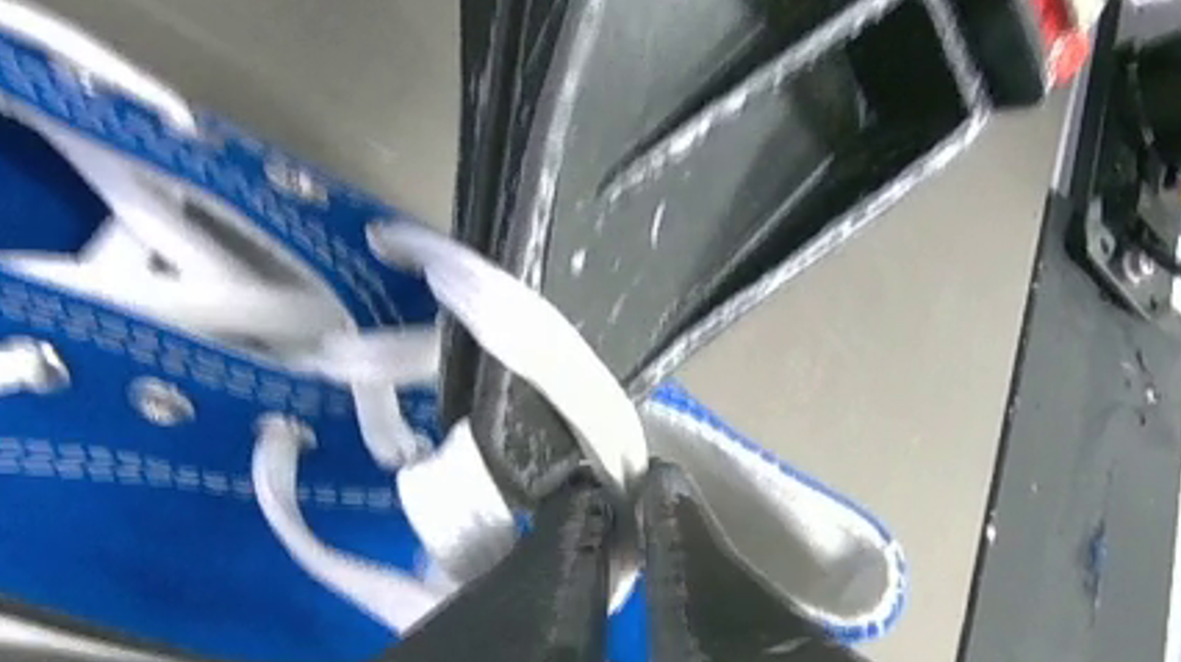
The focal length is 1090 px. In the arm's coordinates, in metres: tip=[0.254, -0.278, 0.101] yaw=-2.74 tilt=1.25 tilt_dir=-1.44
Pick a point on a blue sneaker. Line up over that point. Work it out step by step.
Blue sneaker: pixel (76, 383)
Spot straight below the gripper: (356, 545)
Offset right in the picture ≈ -0.063 m
Offset up in the picture ≈ 0.014 m
Picture right, in the arm's axes = (cos(yaw), sin(yaw)) = (cos(-2.74), sin(-2.74)) = (-0.920, -0.391)
Picture up, in the arm's axes = (-sin(yaw), cos(yaw)) = (0.391, -0.920)
Move = offset right · picture right + offset up · picture up = -0.063 · (-0.920, -0.391) + 0.014 · (0.391, -0.920) = (0.063, 0.012) m
Target = tip + move = (0.254, -0.278) + (0.063, 0.012) = (0.317, -0.266) m
Length of the move = √(0.063² + 0.012²) = 0.064 m
Already lined up (within 0.02 m)? 0.064 ≥ 0.02, so no
